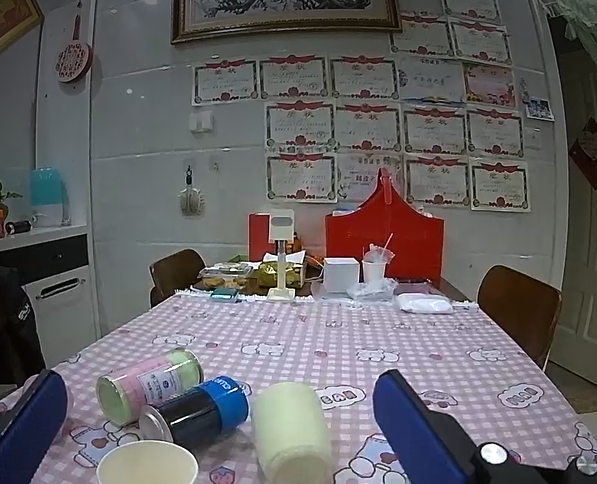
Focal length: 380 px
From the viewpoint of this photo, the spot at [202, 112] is 4.9 ft away.
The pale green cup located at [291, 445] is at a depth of 1.0 ft.
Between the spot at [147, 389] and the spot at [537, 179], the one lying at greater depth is the spot at [537, 179].
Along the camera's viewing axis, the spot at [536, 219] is 4.5 ft out.
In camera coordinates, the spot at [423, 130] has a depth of 4.6 ft.
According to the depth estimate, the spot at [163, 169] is 5.0 ft from the camera.
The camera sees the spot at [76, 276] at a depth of 4.9 ft.
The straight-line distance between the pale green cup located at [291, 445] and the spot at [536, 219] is 4.9 ft.
